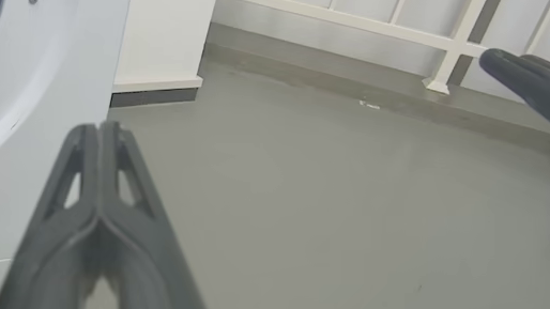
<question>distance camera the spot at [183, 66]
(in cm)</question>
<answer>142cm</answer>
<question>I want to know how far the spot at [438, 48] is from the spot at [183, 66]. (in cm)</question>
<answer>92cm</answer>
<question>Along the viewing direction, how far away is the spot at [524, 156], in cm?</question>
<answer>183cm</answer>
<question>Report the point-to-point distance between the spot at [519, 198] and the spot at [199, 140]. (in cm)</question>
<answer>82cm</answer>
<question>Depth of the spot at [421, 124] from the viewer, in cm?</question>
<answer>180cm</answer>
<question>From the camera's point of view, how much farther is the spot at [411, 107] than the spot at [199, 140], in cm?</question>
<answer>67cm</answer>
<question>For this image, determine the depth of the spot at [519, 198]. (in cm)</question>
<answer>155cm</answer>
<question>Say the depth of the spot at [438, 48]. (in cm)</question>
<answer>194cm</answer>
